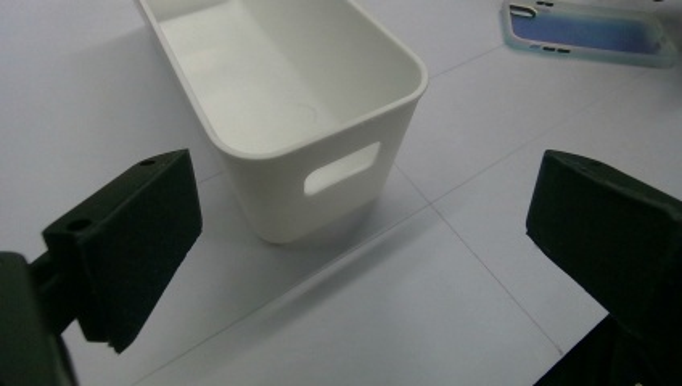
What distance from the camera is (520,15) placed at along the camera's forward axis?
34.6cm

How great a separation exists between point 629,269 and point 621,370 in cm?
16.8

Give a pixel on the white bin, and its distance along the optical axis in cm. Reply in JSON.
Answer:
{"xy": [322, 121], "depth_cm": 26.0}

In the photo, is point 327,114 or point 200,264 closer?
point 200,264

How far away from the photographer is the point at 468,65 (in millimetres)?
304

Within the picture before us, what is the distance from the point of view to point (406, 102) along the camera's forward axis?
0.144 meters

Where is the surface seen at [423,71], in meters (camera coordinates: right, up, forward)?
(0.036, 0.054, 0.153)

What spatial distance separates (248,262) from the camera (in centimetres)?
20.2

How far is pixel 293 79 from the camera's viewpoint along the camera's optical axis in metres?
0.280

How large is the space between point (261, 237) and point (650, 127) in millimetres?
308

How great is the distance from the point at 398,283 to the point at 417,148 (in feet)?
0.334

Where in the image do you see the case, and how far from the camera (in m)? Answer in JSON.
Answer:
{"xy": [587, 31], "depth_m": 0.337}

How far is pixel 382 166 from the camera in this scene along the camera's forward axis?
0.188m

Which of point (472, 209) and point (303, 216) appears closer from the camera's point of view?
point (303, 216)

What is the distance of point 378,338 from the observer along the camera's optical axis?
183 mm

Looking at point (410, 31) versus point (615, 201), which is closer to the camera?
point (615, 201)

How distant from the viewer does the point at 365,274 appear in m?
0.201

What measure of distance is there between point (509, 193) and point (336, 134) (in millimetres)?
155

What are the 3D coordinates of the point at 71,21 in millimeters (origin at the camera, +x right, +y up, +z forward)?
(-244, 155, 313)
